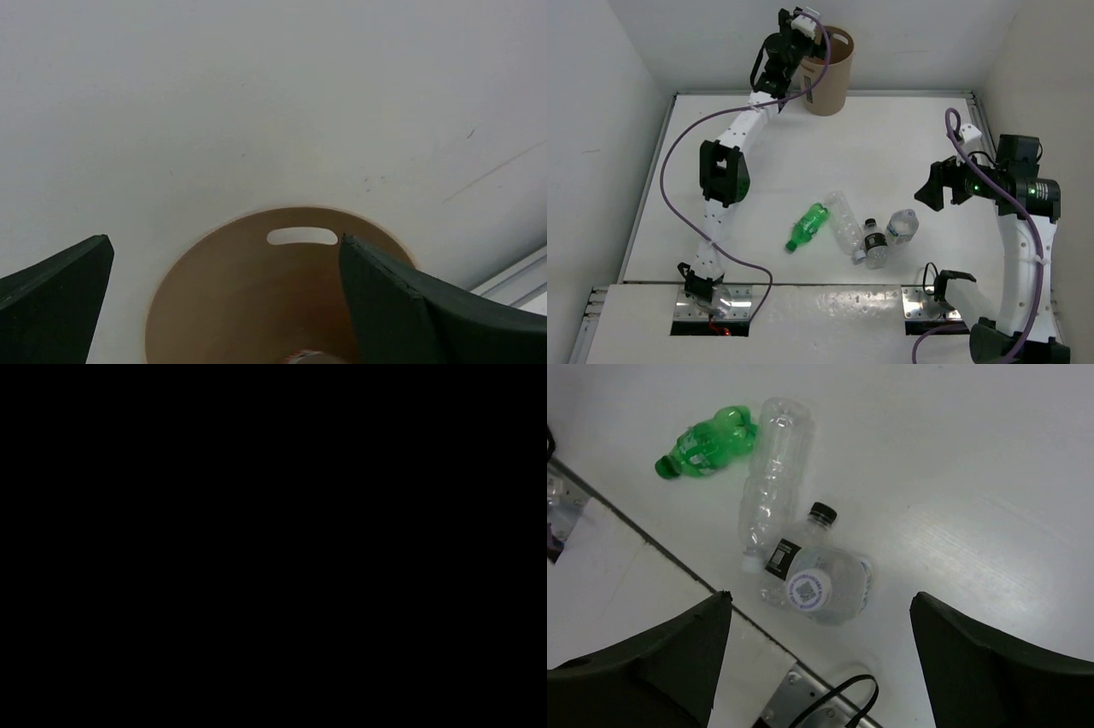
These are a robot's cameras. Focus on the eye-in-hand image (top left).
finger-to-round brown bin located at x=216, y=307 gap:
210 mm.
